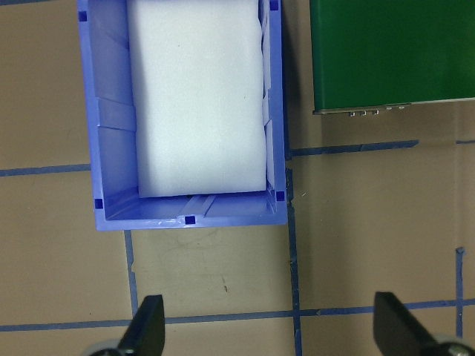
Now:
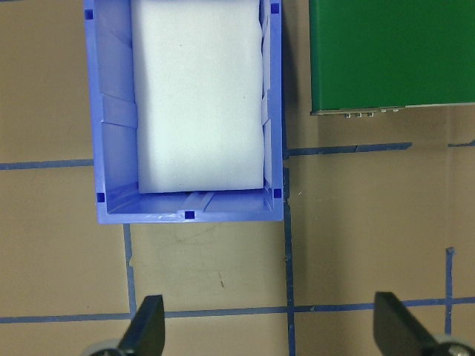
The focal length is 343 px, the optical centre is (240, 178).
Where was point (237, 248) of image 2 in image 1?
[240, 251]
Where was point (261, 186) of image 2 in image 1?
[264, 188]
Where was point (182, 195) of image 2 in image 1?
[183, 199]
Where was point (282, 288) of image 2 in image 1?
[287, 292]
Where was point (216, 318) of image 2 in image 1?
[220, 323]
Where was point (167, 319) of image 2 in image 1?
[170, 324]
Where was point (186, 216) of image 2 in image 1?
[187, 222]
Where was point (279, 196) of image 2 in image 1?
[282, 198]
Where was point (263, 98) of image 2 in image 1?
[264, 98]
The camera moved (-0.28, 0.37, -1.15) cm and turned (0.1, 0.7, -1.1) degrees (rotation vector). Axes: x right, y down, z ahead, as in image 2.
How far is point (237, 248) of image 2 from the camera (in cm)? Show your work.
In image 1: (240, 251)
Lens distortion: small
Without the rotation = (240, 251) rotated by (-0.1, -0.7, 1.1) degrees = (234, 252)
Shift in y = 252 − 248 = 4 px, too small to triangulate
Estimated depth ≈ 51.4 cm
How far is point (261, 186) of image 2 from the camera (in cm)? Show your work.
In image 1: (264, 188)
Lens distortion: small
Without the rotation = (264, 188) rotated by (-0.1, -0.7, 1.1) degrees = (260, 189)
Shift in y = 189 − 186 = 3 px, too small to triangulate
Estimated depth ≈ 46.8 cm
